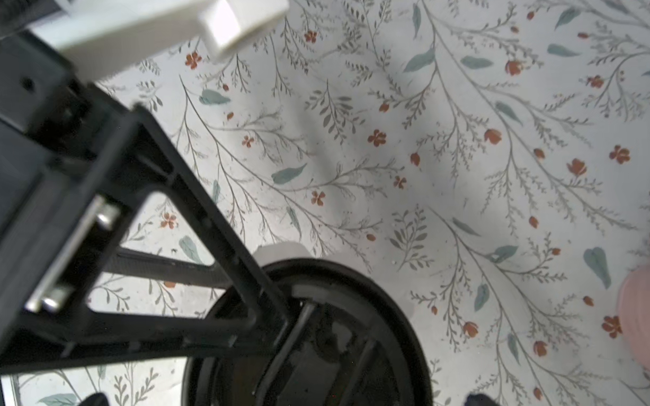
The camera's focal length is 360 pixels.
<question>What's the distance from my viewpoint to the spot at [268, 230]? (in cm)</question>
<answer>approximately 32.2 cm</answer>
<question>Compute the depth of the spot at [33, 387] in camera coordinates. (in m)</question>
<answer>approximately 0.275 m</answer>
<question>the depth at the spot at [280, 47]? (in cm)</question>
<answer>approximately 37.9 cm</answer>
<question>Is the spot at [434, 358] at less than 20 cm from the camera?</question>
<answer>no</answer>
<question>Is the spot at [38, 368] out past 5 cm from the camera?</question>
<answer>yes</answer>
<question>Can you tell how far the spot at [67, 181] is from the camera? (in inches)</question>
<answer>approximately 3.1 in</answer>
